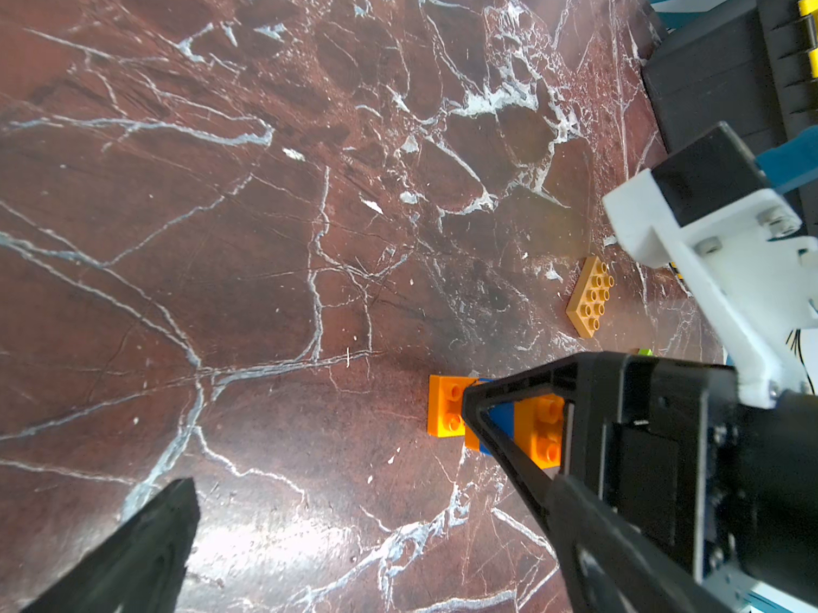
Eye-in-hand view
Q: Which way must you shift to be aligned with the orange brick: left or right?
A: right
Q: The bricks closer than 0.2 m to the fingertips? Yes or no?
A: yes
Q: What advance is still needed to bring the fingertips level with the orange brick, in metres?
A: 0.209 m
